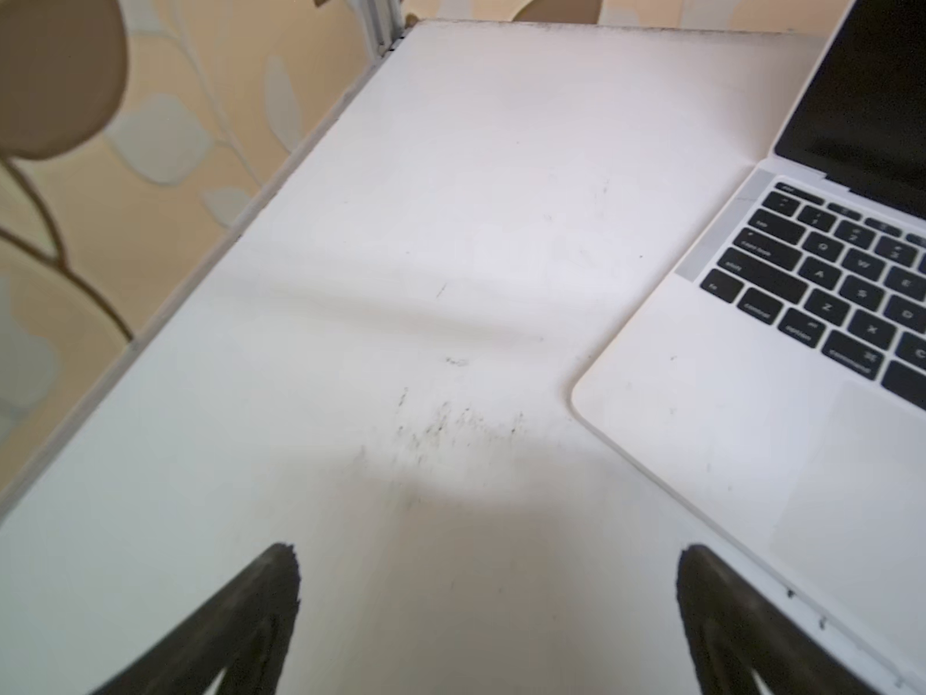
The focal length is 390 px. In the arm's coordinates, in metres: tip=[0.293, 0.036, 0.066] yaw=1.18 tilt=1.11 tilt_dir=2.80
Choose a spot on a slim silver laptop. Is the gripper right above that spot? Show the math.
Slim silver laptop: at (818, 384)
Where the gripper would land: (508, 592)
Offset right in the image: about 0.136 m
Offset up in the image: about 0.069 m
Image right, in the arm's axes = (cos(yaw), sin(yaw)) = (cos(1.18), sin(1.18)) = (0.381, 0.925)
Image up, in the arm's axes = (-sin(yaw), cos(yaw)) = (-0.925, 0.381)
Move = offset right * image right + offset up * image up = 0.136 * (0.381, 0.925) + 0.069 * (-0.925, 0.381) = (-0.012, 0.152) m
Goal = tip + move = (0.293, 0.036) + (-0.012, 0.152) = (0.281, 0.188) m
Length of the move = sqrt((-0.012)^2 + 0.152^2) = 0.152 m
Lined up (within 0.02 m)? 0.152 >= 0.02, so no
